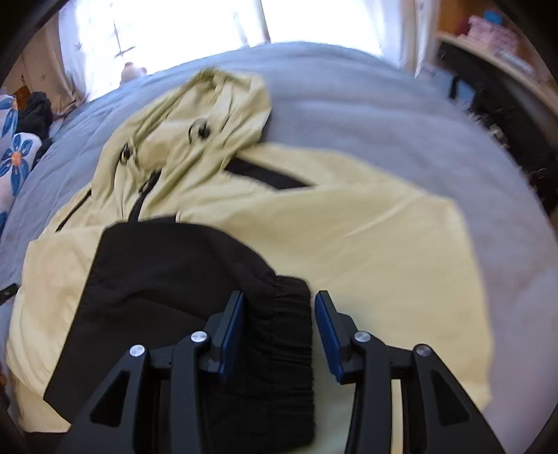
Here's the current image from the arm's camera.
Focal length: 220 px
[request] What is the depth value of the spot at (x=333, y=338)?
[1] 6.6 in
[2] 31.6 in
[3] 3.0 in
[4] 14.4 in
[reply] 3
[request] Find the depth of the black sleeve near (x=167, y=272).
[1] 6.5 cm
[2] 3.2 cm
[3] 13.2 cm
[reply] 3
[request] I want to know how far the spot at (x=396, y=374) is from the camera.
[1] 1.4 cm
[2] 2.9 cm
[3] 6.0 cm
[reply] 3
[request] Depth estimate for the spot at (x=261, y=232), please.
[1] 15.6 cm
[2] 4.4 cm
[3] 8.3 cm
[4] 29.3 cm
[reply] 1
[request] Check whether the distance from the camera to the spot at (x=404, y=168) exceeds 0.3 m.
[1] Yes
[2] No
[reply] 2
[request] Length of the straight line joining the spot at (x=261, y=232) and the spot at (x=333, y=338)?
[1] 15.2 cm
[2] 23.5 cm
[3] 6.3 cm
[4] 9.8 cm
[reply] 4
